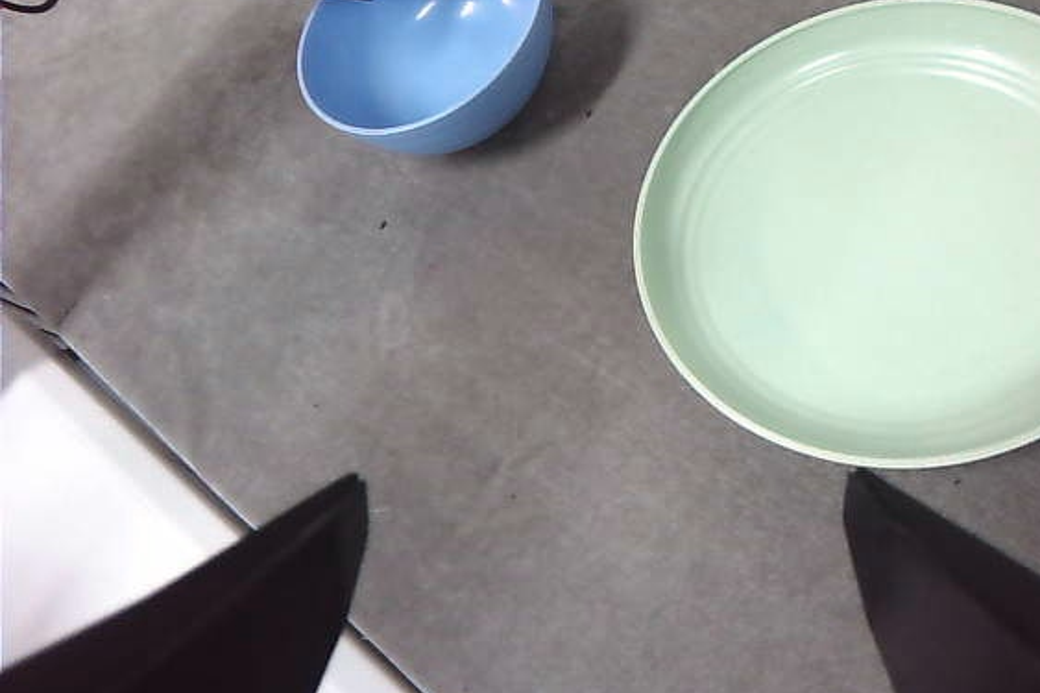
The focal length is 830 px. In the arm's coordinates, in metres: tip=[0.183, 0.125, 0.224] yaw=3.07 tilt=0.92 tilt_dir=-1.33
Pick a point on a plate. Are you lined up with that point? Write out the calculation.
Plate: pixel (917, 228)
Spot straight below the gripper: (820, 646)
Offset right in the picture ≈ 0.056 m
Offset up in the picture ≈ 0.153 m
Picture right, in the arm's axes = (cos(yaw), sin(yaw)) = (cos(3.07), sin(3.07)) = (-0.997, 0.072)
Picture up, in the arm's axes = (-sin(yaw), cos(yaw)) = (-0.072, -0.997)
Move = offset right · picture right + offset up · picture up = 0.056 · (-0.997, 0.072) + 0.153 · (-0.072, -0.997) = (-0.067, -0.149) m
New position = tip + move = (0.183, 0.125) + (-0.067, -0.149) = (0.116, -0.024) m
Length of the move = √((-0.067)² + (-0.149)²) = 0.163 m
Lined up (within 0.02 m)? 0.163 ≥ 0.02, so no
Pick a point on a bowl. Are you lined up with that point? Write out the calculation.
Bowl: pixel (435, 34)
Spot straight below the gripper: (820, 646)
Offset right in the picture ≈ -0.177 m
Offset up in the picture ≈ 0.324 m
Picture right, in the arm's axes = (cos(yaw), sin(yaw)) = (cos(3.07), sin(3.07)) = (-0.997, 0.072)
Picture up, in the arm's axes = (-sin(yaw), cos(yaw)) = (-0.072, -0.997)
Move = offset right · picture right + offset up · picture up = -0.177 · (-0.997, 0.072) + 0.324 · (-0.072, -0.997) = (0.153, -0.336) m
New position = tip + move = (0.183, 0.125) + (0.153, -0.336) = (0.336, -0.211) m
Length of the move = √(0.153² + (-0.336)²) = 0.369 m
Lined up (within 0.02 m)? 0.369 ≥ 0.02, so no
